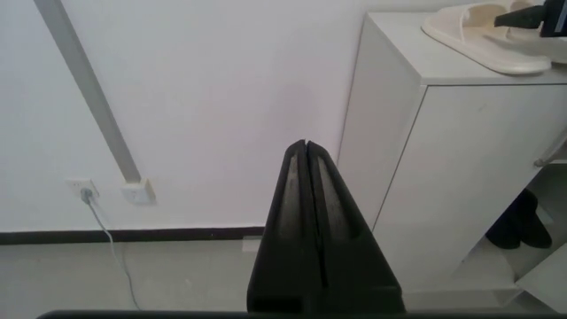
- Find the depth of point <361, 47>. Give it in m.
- 0.601 m.
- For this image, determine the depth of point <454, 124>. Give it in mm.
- 411 mm.
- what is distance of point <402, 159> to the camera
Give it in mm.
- 452 mm.
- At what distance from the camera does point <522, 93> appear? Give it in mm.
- 385 mm.
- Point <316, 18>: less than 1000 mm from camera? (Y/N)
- Y.
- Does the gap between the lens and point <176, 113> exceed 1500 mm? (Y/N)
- N.
